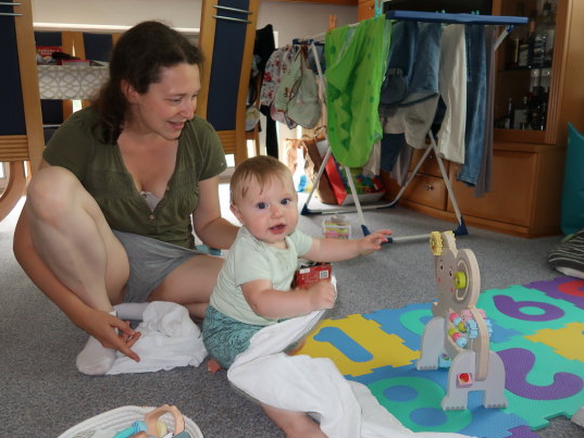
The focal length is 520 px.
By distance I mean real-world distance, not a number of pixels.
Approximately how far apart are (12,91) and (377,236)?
1.62 metres

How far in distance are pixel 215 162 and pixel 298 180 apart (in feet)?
8.57

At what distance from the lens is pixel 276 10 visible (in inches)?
164

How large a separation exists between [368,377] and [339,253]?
0.91 feet

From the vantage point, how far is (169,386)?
43.7 inches

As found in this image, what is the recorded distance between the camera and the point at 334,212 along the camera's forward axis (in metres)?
2.99

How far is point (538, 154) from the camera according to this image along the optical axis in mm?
2272

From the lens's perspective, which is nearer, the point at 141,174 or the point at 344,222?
the point at 141,174

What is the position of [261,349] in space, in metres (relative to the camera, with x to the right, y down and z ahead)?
(-0.06, 0.24, 0.93)

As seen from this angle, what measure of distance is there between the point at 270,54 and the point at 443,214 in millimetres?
1378

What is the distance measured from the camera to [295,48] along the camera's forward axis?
8.71ft

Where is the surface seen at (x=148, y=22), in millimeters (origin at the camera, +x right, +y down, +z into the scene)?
(-322, -441, 1159)

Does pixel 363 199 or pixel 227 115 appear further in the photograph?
pixel 363 199

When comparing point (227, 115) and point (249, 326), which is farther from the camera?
point (227, 115)

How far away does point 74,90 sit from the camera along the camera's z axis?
6.79ft

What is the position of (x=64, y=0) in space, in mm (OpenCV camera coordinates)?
(-1575, -1514, 3576)

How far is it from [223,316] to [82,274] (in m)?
0.34

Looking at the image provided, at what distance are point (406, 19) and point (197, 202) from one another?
3.43ft

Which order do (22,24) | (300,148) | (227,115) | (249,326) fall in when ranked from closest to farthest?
1. (249,326)
2. (22,24)
3. (227,115)
4. (300,148)

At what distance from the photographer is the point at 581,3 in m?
2.22

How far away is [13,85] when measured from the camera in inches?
77.8

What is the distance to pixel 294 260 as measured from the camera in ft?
3.56

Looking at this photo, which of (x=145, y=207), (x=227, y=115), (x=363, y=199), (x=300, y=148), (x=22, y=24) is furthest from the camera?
(x=300, y=148)
